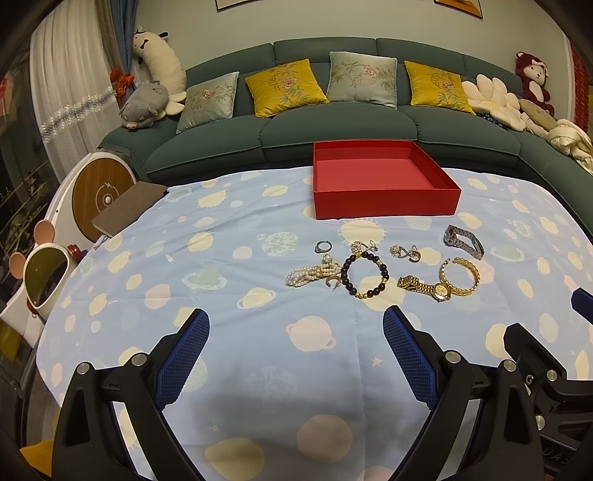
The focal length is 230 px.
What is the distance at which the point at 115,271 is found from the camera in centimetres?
32.8

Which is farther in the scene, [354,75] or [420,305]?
[354,75]

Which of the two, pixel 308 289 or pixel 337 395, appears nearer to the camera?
pixel 337 395

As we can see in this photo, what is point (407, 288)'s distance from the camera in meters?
0.238

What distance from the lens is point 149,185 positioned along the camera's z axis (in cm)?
53.7

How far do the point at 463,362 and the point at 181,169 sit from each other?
1250mm

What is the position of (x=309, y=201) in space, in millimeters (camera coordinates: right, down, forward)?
(20, -82, 392)

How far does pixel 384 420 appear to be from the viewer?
0.470 ft

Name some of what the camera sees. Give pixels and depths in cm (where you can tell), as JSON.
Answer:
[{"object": "brown notebook", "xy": [128, 207], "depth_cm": 47.0}, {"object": "empty red box", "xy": [382, 181], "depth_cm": 41.5}, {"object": "gold watch", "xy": [426, 287], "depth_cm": 23.4}, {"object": "dark bead bracelet", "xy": [365, 274]}, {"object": "small ring", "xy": [323, 246]}, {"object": "silver watch", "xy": [465, 241], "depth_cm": 27.0}]

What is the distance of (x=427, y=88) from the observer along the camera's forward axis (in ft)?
3.064

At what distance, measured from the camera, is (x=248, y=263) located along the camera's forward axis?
0.304 m

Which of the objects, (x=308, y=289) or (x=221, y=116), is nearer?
(x=308, y=289)

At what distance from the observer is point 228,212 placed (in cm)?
40.6

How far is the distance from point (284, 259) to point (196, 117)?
1338 millimetres

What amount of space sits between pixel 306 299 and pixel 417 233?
187 millimetres

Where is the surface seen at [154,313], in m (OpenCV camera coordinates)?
(-0.191, 0.086, 0.255)

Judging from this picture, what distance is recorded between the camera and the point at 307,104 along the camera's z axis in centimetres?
109.4

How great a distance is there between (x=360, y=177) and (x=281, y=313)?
0.322 meters
